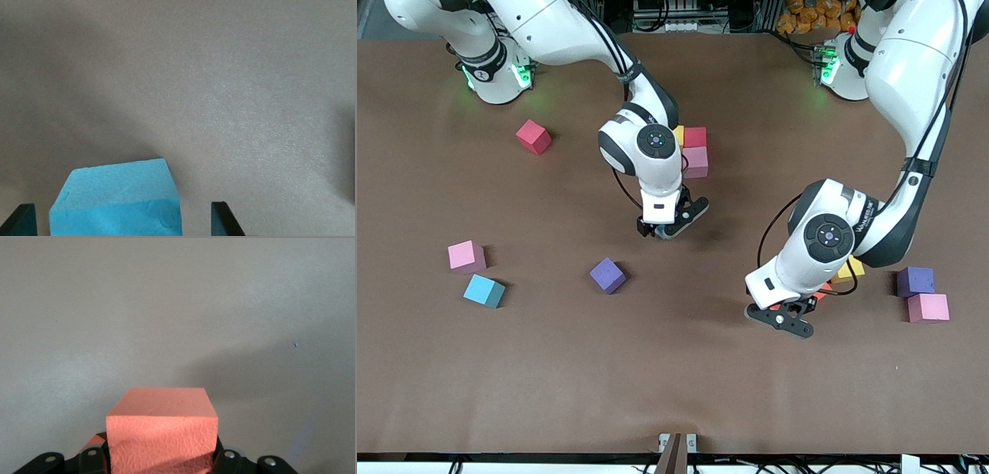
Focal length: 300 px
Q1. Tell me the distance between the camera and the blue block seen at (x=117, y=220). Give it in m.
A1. 0.133 meters

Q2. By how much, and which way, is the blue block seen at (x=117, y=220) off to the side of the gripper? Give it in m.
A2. 0.001 meters left

